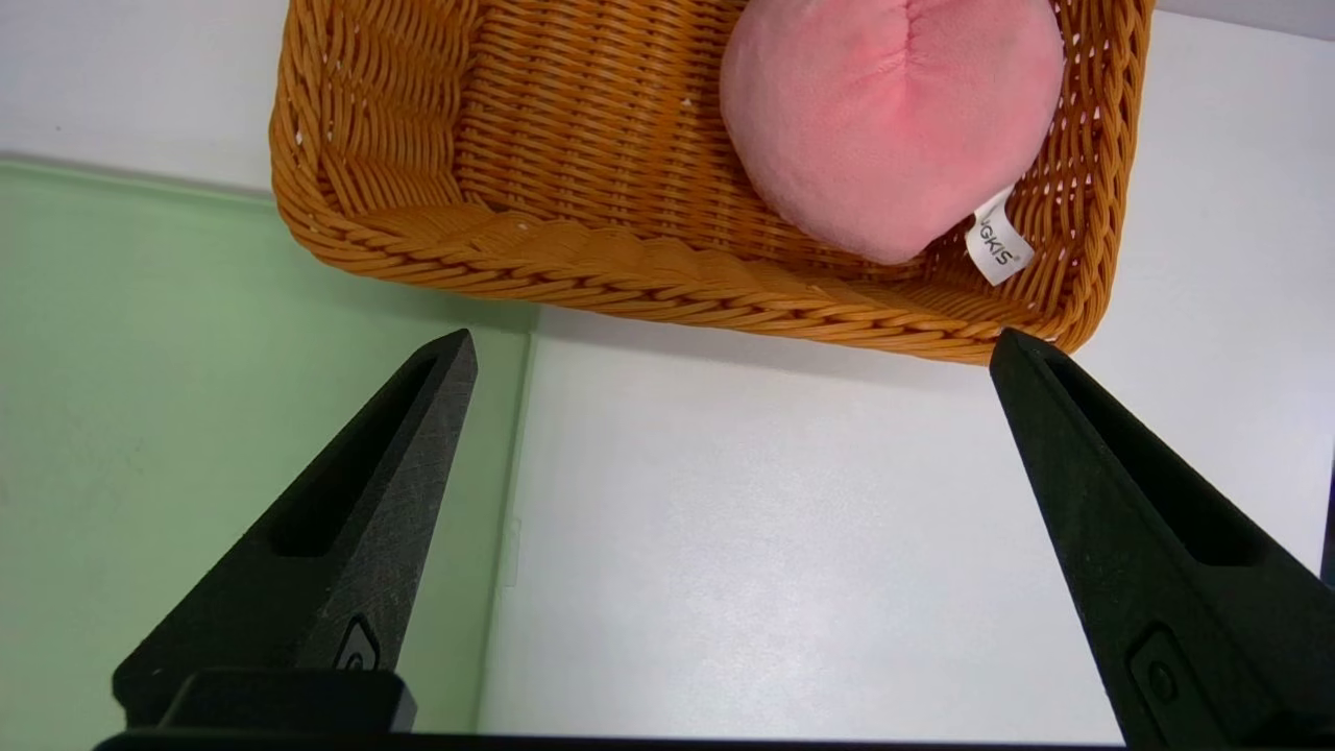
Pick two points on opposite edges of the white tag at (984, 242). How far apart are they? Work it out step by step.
Actual size ≈ 1.9 cm
Edges: (967, 249), (1016, 231)
Size in pixels = sqrt((1016 - 967)^2 + (249 - 231)^2) = 52 px
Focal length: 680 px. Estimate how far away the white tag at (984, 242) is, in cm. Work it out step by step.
Distance from the camera = focal length * actual size / size in pixels = 680 * 1.9 / 52 = 24.8 cm
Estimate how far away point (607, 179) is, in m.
0.30
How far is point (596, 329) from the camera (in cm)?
31.6
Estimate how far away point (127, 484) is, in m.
0.30
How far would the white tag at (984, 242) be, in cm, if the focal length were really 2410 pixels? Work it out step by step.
Distance from the camera = focal length * actual size / size in pixels = 2410 * 1.9 / 52 = 88.1 cm
